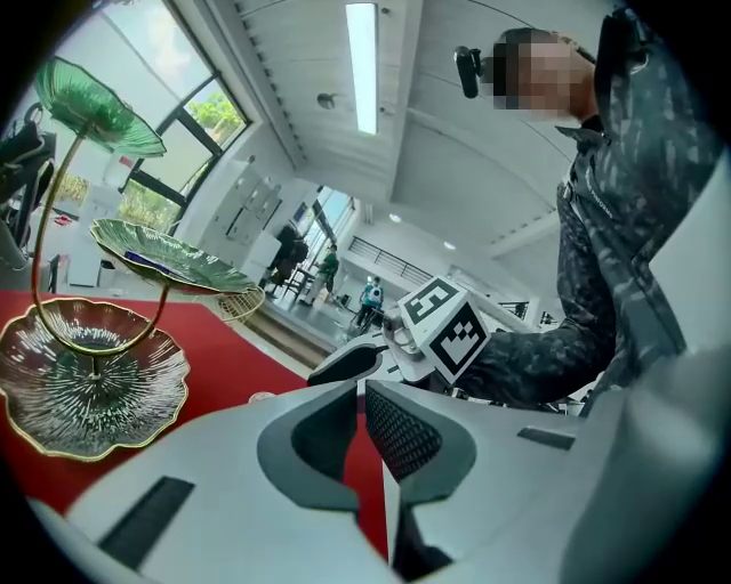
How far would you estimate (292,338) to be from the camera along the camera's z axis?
249.7cm

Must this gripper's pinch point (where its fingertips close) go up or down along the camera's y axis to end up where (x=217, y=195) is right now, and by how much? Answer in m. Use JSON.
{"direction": "up", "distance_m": 1.259}

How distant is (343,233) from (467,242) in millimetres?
2891

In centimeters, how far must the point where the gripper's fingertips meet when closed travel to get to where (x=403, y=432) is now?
4.3

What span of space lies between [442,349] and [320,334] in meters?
2.951

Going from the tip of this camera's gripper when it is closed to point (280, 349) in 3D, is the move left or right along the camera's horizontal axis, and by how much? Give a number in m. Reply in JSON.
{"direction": "left", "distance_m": 1.176}

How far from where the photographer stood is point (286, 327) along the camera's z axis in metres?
2.570

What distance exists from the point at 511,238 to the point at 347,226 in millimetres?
3547

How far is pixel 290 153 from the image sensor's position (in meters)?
2.463

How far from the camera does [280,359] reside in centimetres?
207.5

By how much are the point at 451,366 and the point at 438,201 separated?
293.6 cm

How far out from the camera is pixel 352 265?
4301mm

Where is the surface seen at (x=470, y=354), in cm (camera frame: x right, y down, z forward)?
(10.1, 5.9, 14.7)

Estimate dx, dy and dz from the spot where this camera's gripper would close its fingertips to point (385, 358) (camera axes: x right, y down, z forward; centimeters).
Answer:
(1.5, 1.9, 7.2)

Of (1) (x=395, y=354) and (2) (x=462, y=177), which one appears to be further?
(2) (x=462, y=177)

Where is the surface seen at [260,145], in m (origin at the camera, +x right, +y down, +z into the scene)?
(-1.583, -2.271, 1.926)

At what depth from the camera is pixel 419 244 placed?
4174 millimetres

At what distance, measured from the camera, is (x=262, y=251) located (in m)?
2.683

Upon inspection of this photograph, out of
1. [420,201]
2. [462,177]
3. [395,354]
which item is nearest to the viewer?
[395,354]

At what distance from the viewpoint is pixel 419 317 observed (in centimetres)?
16.1

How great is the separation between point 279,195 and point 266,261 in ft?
4.274

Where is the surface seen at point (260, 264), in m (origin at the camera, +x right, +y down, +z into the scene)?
(-1.841, -0.523, 2.796)

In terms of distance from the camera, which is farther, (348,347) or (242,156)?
(242,156)

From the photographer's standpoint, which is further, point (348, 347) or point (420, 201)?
point (420, 201)

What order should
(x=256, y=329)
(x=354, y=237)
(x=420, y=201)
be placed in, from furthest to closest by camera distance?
(x=354, y=237) > (x=420, y=201) > (x=256, y=329)

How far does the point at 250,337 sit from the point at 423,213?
129.34 inches

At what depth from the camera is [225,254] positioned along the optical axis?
6.579ft
